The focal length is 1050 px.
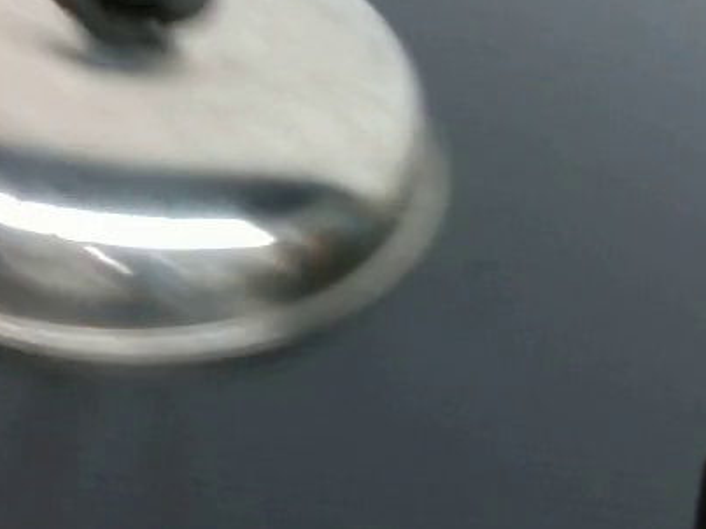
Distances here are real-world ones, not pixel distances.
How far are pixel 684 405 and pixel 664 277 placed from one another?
49 millimetres

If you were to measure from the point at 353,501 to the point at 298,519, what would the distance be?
1.4 centimetres

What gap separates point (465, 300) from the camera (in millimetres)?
296

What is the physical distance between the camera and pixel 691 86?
0.404 m

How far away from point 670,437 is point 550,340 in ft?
0.129

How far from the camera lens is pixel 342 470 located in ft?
0.813

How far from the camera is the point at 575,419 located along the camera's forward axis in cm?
27.5

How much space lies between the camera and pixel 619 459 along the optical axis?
0.880 ft

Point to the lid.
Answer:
(114, 132)

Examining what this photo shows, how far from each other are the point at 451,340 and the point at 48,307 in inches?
4.12

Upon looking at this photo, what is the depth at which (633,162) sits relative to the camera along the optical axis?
36.0 cm

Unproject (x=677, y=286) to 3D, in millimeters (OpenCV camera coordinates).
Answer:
(97, 6, 320)

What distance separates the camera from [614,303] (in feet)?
1.012

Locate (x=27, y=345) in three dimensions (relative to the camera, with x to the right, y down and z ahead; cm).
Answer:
(-7.7, 1.9, 25.1)

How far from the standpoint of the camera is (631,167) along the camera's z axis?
358 millimetres
